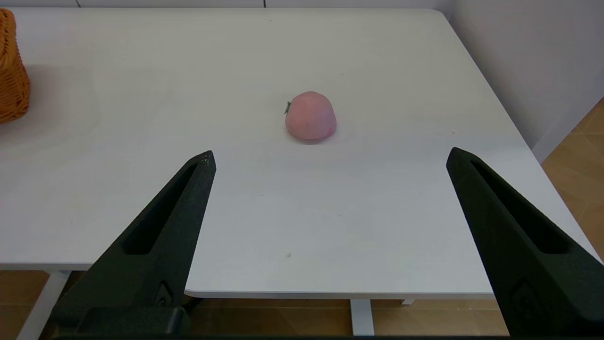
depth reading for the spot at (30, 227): 332 mm
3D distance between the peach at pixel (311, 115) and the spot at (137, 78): 327 mm
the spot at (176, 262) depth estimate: 84 mm
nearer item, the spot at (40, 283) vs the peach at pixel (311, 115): The peach at pixel (311, 115)
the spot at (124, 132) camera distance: 428 mm
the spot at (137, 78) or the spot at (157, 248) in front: The spot at (157, 248)
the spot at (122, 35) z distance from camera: 609 mm
